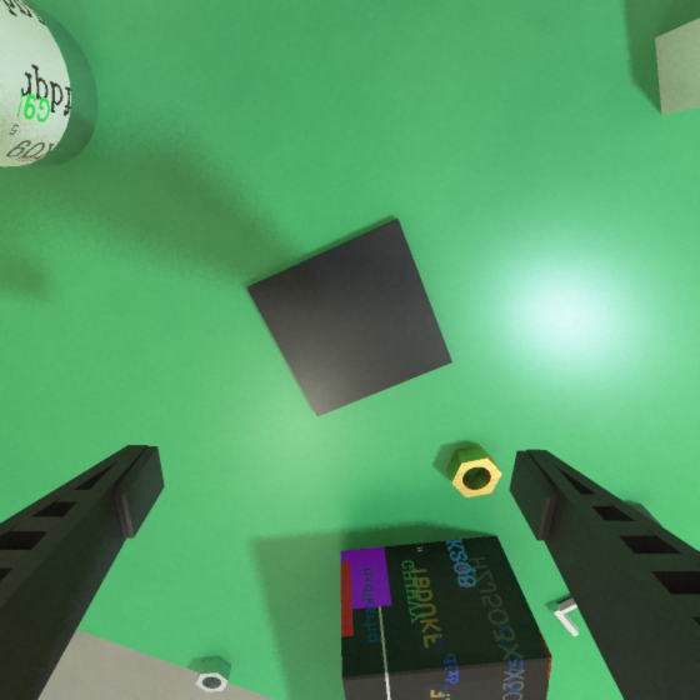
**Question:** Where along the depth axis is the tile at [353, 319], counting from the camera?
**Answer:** 16.0 cm

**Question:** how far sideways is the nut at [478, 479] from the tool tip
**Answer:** 6.2 cm to the right

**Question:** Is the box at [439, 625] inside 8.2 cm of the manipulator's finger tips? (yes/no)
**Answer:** No

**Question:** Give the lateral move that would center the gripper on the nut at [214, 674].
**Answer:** 7.1 cm to the left

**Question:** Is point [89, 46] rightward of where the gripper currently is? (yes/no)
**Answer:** No

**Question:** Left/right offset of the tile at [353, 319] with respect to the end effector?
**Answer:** 0.5 cm to the right

